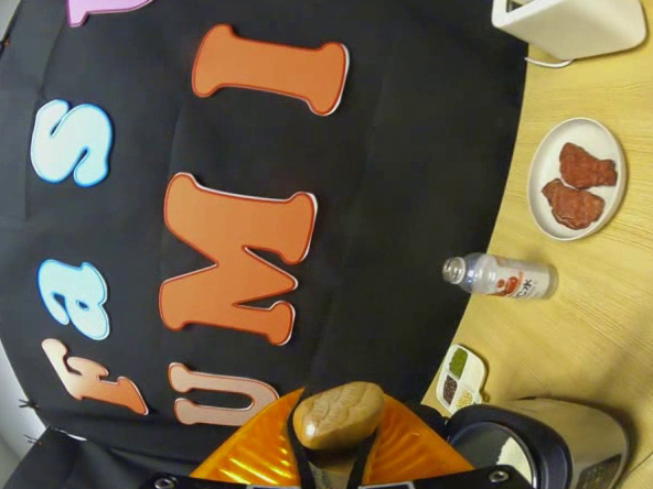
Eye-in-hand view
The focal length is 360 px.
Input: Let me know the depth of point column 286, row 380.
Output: Roughly 832 mm
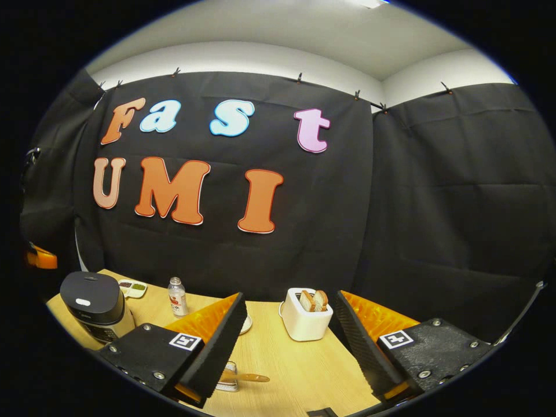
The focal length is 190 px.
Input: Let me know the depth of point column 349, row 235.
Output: Roughly 887 mm
